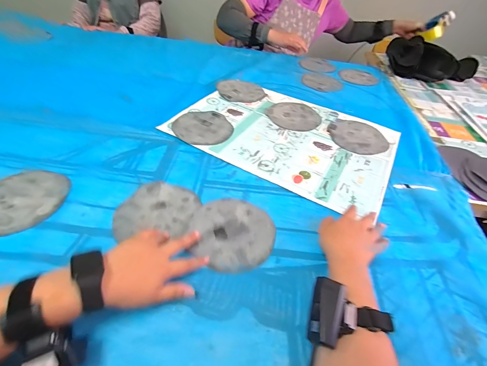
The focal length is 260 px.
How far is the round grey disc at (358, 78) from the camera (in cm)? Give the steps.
Opposite edges: (338, 73), (378, 81)
True size ≈ 15.9 cm
Size in the image = sqrt((378 - 338)^2 + (81 - 73)^2) = 41 px
Distance from the camera = focal length * true size / size in the image = 260 * 15.9 / 41 = 100.8 cm
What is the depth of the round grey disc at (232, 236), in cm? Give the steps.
Opposite edges: (189, 231), (276, 231)
True size ≈ 15.1 cm
Size in the image = 276 - 189 = 87 px
Distance from the camera = focal length * true size / size in the image = 260 * 15.1 / 87 = 45.1 cm
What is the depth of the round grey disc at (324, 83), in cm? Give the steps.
Opposite edges: (302, 76), (341, 89)
True size ≈ 15.0 cm
Size in the image = sqrt((341 - 302)^2 + (89 - 76)^2) = 41 px
Distance from the camera = focal length * true size / size in the image = 260 * 15.0 / 41 = 95.1 cm
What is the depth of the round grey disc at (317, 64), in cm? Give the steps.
Opposite edges: (299, 62), (336, 67)
True size ≈ 15.4 cm
Size in the image = sqrt((336 - 299)^2 + (67 - 62)^2) = 37 px
Distance from the camera = focal length * true size / size in the image = 260 * 15.4 / 37 = 108.2 cm
